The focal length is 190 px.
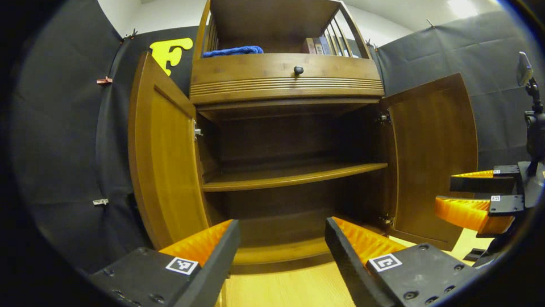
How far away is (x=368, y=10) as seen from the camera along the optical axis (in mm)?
1535

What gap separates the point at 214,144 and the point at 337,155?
0.532 metres

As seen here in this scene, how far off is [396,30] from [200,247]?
125.63 inches

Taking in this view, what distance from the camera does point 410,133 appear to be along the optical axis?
382 mm

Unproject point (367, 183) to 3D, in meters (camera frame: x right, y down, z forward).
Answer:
(0.354, 0.138, 0.613)

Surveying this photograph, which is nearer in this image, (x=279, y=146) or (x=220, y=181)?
(x=220, y=181)

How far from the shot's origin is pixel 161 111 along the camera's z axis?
202mm

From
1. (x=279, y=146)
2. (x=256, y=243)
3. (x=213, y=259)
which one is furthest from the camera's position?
(x=279, y=146)

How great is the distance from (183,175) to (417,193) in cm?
55.7

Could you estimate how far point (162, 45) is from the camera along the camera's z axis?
0.781 m

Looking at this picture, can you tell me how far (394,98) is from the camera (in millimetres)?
415

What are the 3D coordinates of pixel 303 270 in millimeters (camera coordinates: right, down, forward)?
(96, 451, 485)

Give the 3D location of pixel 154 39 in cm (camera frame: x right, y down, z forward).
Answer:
(-79.0, -80.6, 76.7)

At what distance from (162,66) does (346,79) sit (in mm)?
957

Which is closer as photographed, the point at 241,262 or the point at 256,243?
the point at 241,262

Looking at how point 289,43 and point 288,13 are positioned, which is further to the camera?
point 289,43

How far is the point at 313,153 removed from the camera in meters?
0.791

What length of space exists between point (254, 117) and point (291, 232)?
1.800 feet

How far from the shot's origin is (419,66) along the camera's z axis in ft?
2.807

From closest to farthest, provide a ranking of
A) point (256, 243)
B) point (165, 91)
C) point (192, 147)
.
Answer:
point (165, 91) < point (192, 147) < point (256, 243)

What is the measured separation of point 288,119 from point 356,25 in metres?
0.554

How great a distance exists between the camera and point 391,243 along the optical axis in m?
0.084

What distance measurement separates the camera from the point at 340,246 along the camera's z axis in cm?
10.3
